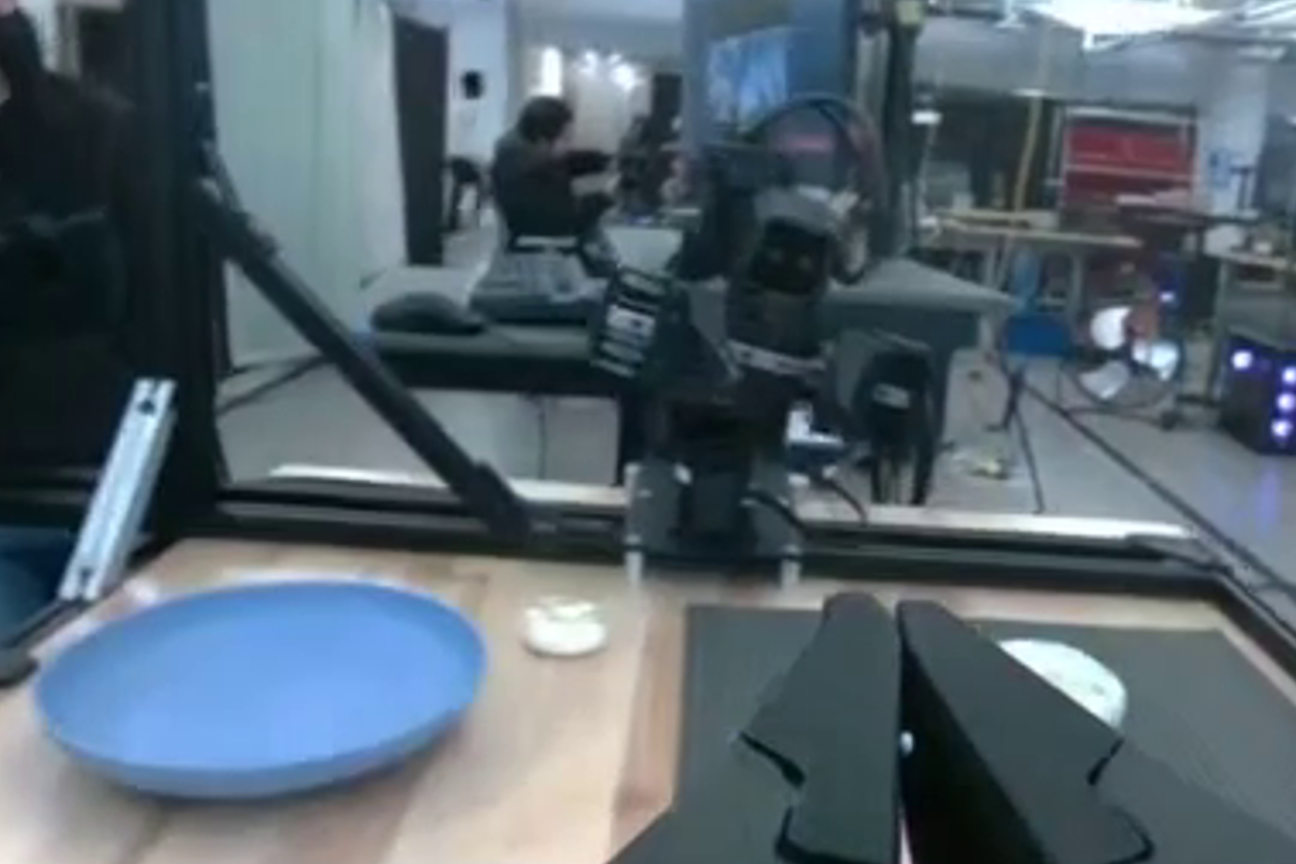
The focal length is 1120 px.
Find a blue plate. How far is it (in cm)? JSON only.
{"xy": [252, 694], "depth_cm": 54.6}
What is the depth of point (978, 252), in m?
4.490
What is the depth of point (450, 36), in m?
4.089
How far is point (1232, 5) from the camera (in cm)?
449.5
